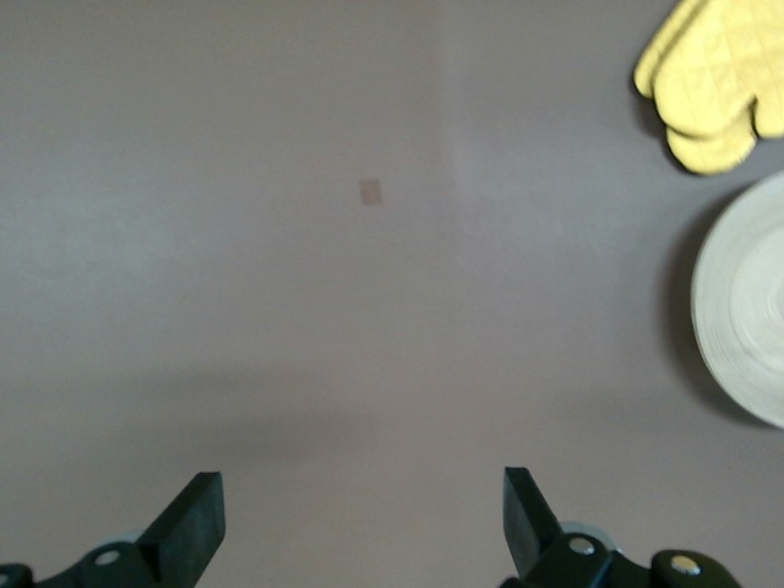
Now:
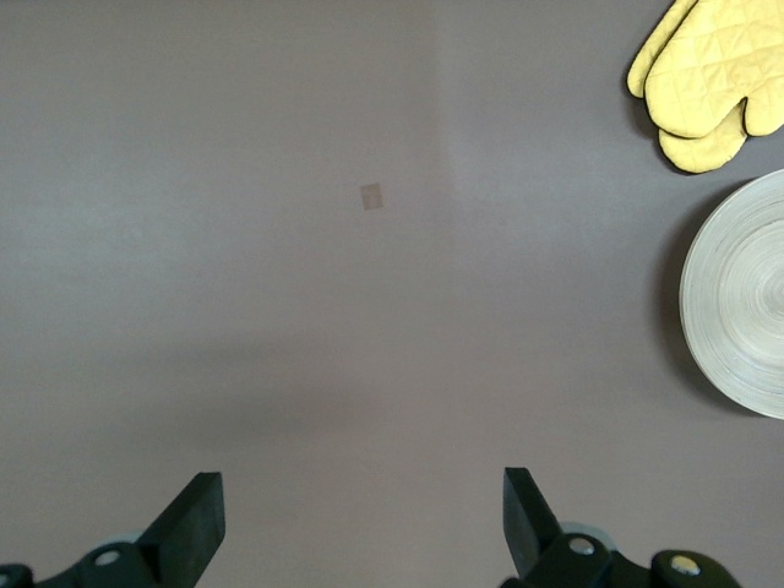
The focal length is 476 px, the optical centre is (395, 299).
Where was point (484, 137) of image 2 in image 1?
[489, 133]
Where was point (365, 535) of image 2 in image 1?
[359, 551]
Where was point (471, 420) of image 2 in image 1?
[472, 428]
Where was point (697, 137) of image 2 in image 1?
[707, 137]
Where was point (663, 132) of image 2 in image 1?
[672, 132]
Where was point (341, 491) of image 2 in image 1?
[333, 503]
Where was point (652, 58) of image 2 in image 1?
[660, 56]
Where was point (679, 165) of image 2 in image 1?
[688, 166]
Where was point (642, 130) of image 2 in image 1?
[650, 129]
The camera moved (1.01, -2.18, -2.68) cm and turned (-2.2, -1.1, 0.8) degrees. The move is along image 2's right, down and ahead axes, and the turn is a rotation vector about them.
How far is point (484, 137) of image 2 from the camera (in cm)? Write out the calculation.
In image 1: (489, 133)
Lens distortion: small
Without the rotation = (489, 133) rotated by (2.2, 1.1, -0.8) degrees = (497, 110)
Shift in y = 110 - 137 = -27 px
Pixels from centre = 110 - 299 = -189 px
Depth = (focal length * move down - pixels from centre * move ahead) / shift = (476 * (-2.18) - (-189) * (-2.68)) / (-27) = (-1037.68 - 506.52) / (-27) = -1544.2 / (-27) = 57.2 cm
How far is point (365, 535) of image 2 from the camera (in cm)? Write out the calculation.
In image 1: (359, 551)
Lens distortion: small
Without the rotation = (359, 551) rotated by (2.2, 1.1, -0.8) degrees = (372, 528)
Shift in x = 372 - 365 = 7 px, too small to triangulate
Depth by eye ~ 61.9 cm
